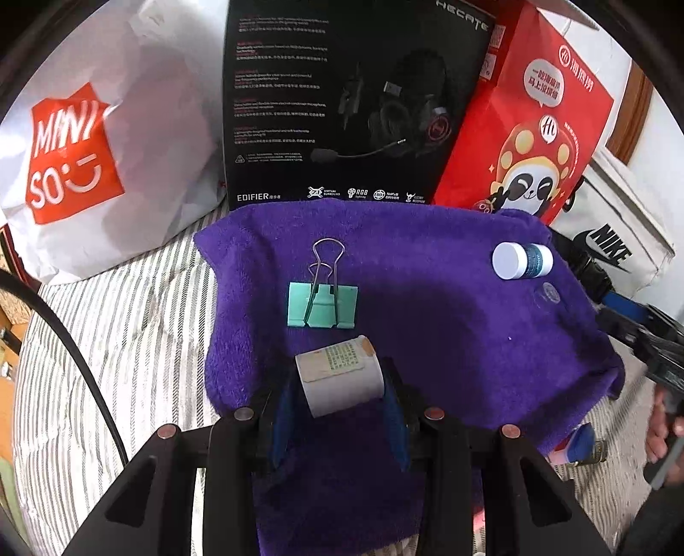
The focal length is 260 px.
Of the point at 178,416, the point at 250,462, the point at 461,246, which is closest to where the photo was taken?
the point at 250,462

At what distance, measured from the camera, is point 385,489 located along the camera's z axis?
10.9cm

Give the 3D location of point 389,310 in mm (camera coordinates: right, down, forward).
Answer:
(36, 9, 177)

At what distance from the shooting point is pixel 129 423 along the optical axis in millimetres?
106

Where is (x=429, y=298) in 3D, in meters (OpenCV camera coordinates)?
(0.069, 0.001, 0.189)

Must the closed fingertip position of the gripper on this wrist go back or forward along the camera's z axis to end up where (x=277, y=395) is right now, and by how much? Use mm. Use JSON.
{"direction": "back", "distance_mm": 41}

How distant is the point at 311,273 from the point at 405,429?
5.15 inches

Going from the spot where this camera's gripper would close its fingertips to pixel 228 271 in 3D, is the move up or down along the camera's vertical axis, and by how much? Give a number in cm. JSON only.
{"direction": "up", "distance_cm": 4.9}

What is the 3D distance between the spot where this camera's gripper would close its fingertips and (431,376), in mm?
64

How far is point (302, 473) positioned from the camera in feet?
0.35

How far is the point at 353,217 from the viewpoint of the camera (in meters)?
0.19

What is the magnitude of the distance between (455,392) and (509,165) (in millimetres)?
230

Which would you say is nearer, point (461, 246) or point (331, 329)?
point (331, 329)

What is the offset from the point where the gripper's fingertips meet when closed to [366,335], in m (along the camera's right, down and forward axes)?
(0.018, -0.011, 0.032)

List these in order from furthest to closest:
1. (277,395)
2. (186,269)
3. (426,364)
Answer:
1. (186,269)
2. (426,364)
3. (277,395)

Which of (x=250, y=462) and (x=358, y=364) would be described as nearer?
(x=250, y=462)

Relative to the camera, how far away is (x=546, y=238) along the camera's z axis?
232 mm

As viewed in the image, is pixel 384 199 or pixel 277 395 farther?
pixel 384 199

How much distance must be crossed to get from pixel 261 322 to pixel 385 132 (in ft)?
0.59

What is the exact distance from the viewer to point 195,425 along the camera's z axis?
118 mm

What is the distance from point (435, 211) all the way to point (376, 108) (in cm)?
10.2

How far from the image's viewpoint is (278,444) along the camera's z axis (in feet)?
0.24

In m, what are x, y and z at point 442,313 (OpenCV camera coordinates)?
(0.077, 0.012, 0.183)

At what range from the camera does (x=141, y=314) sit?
0.490 ft

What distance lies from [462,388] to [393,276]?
96 mm

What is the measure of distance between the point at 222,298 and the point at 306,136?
141mm

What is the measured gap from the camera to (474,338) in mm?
175
